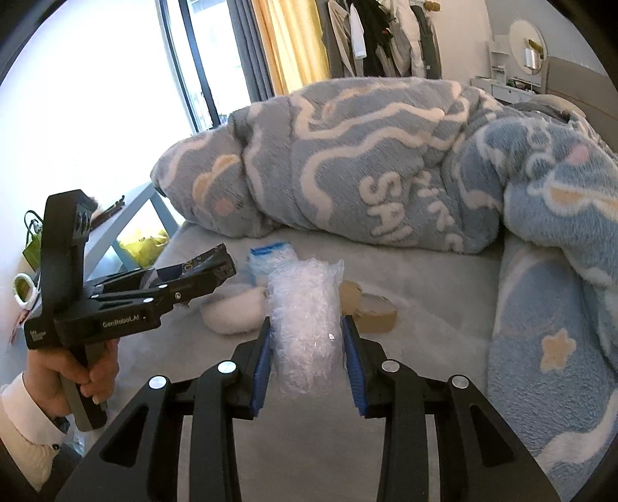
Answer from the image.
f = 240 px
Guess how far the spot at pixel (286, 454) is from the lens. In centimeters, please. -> 12.6 centimeters
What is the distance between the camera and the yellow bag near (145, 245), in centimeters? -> 105.3 centimeters
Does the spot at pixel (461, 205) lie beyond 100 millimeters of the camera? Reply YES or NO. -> YES
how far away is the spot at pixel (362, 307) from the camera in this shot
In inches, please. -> 7.3 inches
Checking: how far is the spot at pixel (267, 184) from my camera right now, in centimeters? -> 27.4 centimeters
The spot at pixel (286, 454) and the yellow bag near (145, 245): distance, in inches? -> 50.4 inches
